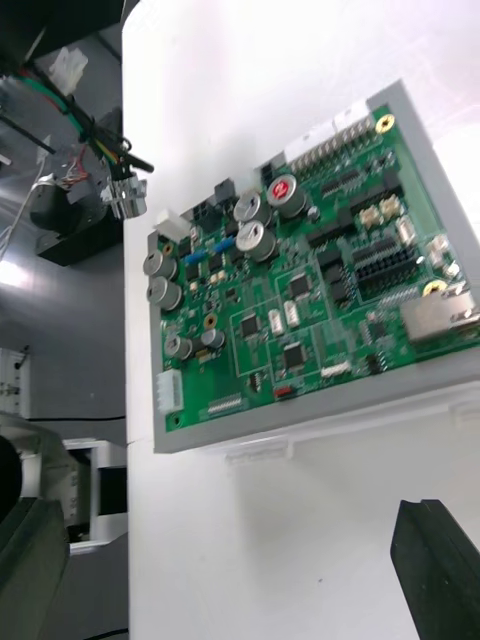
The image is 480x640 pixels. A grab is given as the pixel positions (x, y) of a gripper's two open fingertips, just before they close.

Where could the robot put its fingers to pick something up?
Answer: [[151, 398], [194, 384]]

